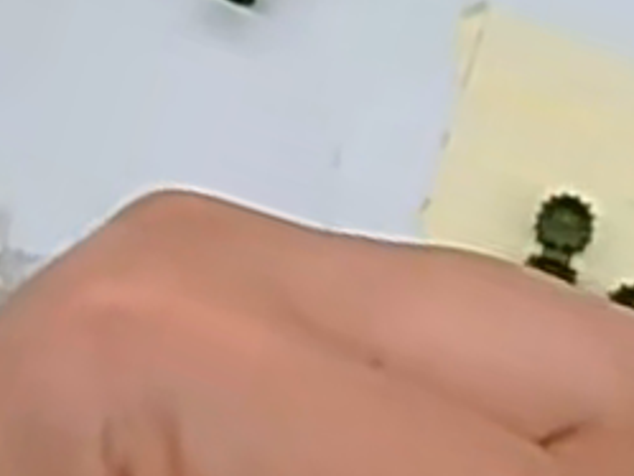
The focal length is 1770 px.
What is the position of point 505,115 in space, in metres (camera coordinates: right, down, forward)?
(0.029, -0.019, 0.276)

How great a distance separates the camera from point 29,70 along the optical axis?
0.919 ft

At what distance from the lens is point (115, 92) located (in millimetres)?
278

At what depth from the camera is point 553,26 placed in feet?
0.920

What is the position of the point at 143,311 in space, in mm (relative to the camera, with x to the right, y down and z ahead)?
(-14, 6, 150)

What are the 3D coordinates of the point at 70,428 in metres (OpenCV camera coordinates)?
(-0.020, 0.016, 0.147)

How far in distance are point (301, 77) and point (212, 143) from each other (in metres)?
0.018

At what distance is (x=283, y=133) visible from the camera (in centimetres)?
27.6

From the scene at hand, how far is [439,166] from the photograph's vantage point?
27.4 cm

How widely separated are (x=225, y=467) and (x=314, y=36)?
14.6cm

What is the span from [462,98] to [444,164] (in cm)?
1.2

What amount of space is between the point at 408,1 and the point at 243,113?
0.032 m

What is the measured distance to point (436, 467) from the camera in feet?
0.472

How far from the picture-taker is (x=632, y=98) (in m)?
0.276

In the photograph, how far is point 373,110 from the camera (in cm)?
27.8

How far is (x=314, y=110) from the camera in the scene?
0.278 metres
